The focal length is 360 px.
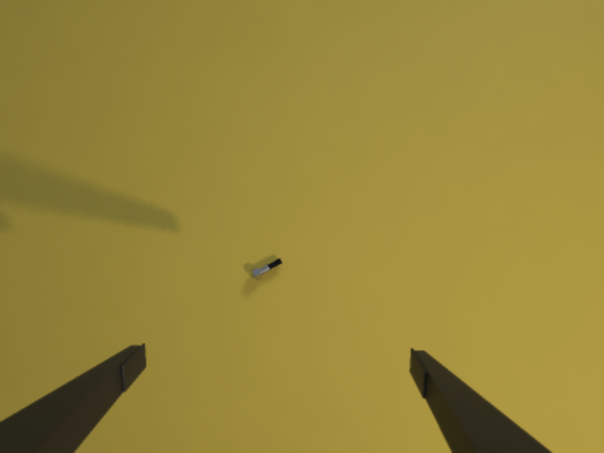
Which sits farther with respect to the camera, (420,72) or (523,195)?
(420,72)

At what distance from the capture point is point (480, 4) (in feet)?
1.054

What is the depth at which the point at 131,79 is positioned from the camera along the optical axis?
0.975ft

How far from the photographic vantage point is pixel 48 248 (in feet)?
0.818

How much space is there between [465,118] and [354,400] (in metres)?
0.223

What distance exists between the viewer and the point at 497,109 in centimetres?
28.4

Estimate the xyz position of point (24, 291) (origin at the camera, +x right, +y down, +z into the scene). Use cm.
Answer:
(-18.6, 4.4, 23.9)

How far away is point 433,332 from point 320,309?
0.073 m

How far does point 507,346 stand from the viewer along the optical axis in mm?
225

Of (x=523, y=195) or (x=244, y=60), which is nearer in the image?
(x=523, y=195)

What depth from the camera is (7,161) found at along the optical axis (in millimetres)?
273

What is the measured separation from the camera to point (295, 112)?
11.21 inches

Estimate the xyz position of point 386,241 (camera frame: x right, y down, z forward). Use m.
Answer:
(0.059, 0.010, 0.249)

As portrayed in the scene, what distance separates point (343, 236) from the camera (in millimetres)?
250

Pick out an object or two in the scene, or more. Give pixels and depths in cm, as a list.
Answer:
- bolt [266,269]: 23.7 cm

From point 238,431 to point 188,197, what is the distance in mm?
157

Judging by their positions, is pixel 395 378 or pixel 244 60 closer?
pixel 395 378

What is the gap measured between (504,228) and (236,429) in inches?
8.65
